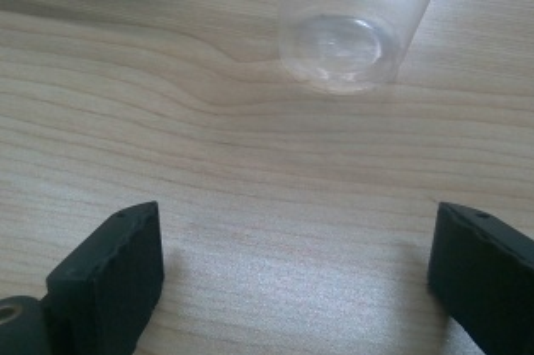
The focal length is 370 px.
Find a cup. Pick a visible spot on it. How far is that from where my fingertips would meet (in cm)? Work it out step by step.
Where the fingertips would meet: at (293, 225), depth ~ 11.2 cm
Cup: at (344, 38), depth ~ 15.3 cm
Ahead = object depth - fingertip depth = 15.3 - 11.2 = 4.1 cm
Right of the fingertips ~ 2.4 cm
Down from the fingertips ~ -7.5 cm
Straight-line distance = sqrt(ahead**2 + right**2 + down**2) = sqrt(4.1**2 + 2.4**2 + (-7.5)**2) = 8.9 cm
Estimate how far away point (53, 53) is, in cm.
15.1
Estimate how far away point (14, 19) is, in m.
0.162
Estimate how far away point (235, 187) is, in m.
0.120
